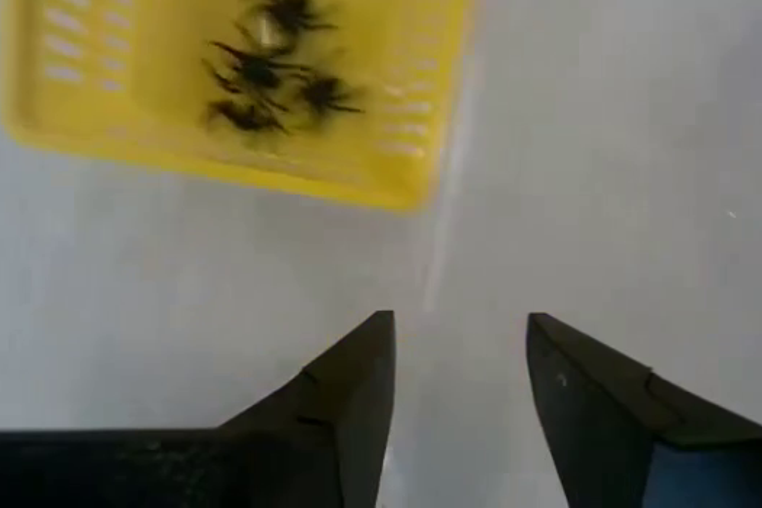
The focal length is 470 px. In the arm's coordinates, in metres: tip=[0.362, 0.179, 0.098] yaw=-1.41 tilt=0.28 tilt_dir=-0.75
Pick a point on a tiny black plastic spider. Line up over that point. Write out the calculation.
Tiny black plastic spider: at (250, 118)
Spot straight below the gripper: (394, 254)
Error right in the image ≈ -0.055 m
Error up in the image ≈ 0.056 m
Image right, in the arm's axes = (cos(yaw), sin(yaw)) = (cos(-1.41), sin(-1.41)) = (0.160, -0.987)
Image up, in the arm's axes = (-sin(yaw), cos(yaw)) = (0.987, 0.160)
Move = error right × image right + error up × image up = -0.055 × (0.160, -0.987) + 0.056 × (0.987, 0.160) = (0.046, 0.063) m
Target = tip + move = (0.362, 0.179) + (0.046, 0.063) = (0.408, 0.242) m
Length of the move = √(0.046² + 0.063²) = 0.078 m
Lined up before moving (within 0.02 m)? 0.078 ≥ 0.02, so no
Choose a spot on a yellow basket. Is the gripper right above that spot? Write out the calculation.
Yellow basket: at (108, 89)
Spot straight below the gripper: (394, 254)
Error right in the image ≈ -0.095 m
Error up in the image ≈ 0.063 m
Image right, in the arm's axes = (cos(yaw), sin(yaw)) = (cos(-1.41), sin(-1.41)) = (0.160, -0.987)
Image up, in the arm's axes = (-sin(yaw), cos(yaw)) = (0.987, 0.160)
Move = error right × image right + error up × image up = -0.095 × (0.160, -0.987) + 0.063 × (0.987, 0.160) = (0.047, 0.104) m
Target = tip + move = (0.362, 0.179) + (0.047, 0.104) = (0.409, 0.283) m
Length of the move = √(0.047² + 0.104²) = 0.114 m
Lined up (within 0.02 m)? 0.114 ≥ 0.02, so no
